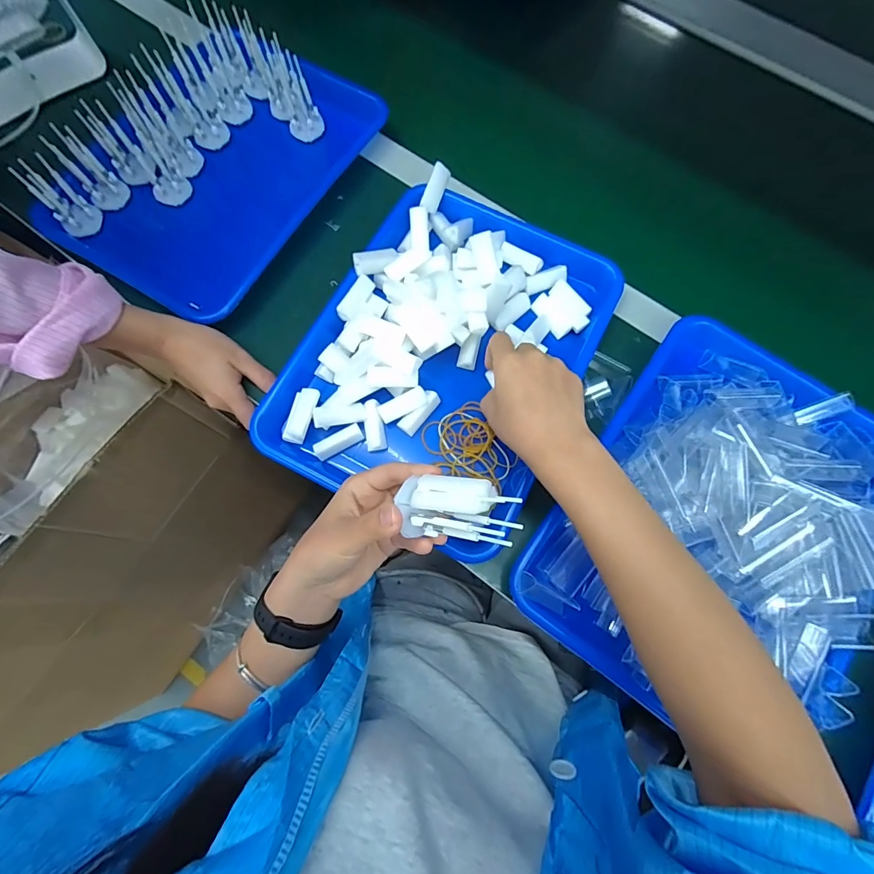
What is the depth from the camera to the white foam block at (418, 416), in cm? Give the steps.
Opposite edges: (436, 392), (403, 432)
Actual span across the line of sight ≈ 4.8 cm
Span in pixels = √((436 − 403)² + (432 − 392)²) = 52 px
Focal length ≈ 420 px
Depth = focal length × actual span / span in pixels = 420 × 4.8 / 52 = 38.8 cm
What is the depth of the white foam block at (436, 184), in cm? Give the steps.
Opposite edges: (444, 165), (426, 211)
Actual span across the line of sight ≈ 5.1 cm
Span in pixels = √((444 − 426)² + (211 − 165)²) = 49 px
Depth = focal length × actual span / span in pixels = 420 × 5.1 / 49 = 43.7 cm
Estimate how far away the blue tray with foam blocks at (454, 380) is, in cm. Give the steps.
Opposite edges: (472, 200), (328, 490)
Actual span across the line of sight ≈ 31.1 cm
Span in pixels = √((472 − 328)² + (490 − 200)²) = 324 px
Depth = focal length × actual span / span in pixels = 420 × 31.1 / 324 = 40.3 cm
